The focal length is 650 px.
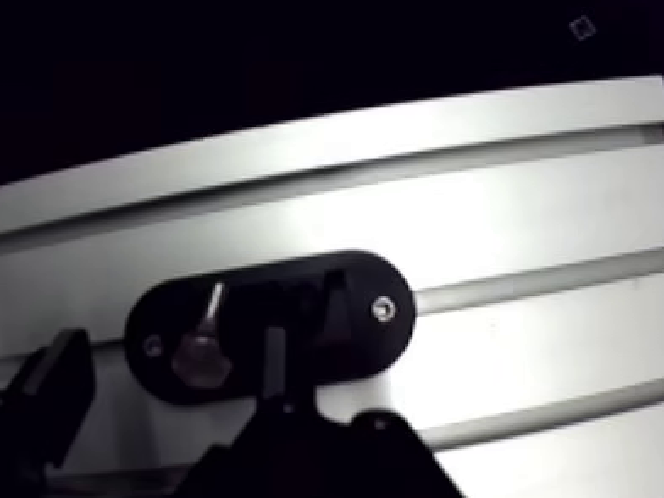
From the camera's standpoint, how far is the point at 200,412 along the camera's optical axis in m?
0.23

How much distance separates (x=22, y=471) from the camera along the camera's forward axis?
0.11 metres

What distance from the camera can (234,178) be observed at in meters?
0.24

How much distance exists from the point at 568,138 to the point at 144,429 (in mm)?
198

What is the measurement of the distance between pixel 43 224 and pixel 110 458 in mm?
96

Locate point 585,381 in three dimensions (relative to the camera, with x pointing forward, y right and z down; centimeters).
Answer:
(22.5, 9.5, 4.8)

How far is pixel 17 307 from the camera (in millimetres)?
235

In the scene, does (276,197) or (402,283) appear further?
(276,197)

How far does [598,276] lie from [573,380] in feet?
0.14

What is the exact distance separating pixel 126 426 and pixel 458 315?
129 millimetres

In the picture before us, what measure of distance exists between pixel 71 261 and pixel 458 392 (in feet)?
0.50

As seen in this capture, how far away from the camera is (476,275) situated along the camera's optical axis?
0.759ft

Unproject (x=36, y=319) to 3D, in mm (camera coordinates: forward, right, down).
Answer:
(234, -115, 27)

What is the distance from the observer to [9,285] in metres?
0.24

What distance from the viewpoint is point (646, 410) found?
0.735 ft

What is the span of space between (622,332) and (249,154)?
0.511ft

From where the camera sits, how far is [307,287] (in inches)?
8.49

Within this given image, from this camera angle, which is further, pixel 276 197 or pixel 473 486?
pixel 276 197

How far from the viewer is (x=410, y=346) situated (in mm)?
228

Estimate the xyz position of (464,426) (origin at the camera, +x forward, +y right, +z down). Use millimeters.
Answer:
(230, 50, 65)
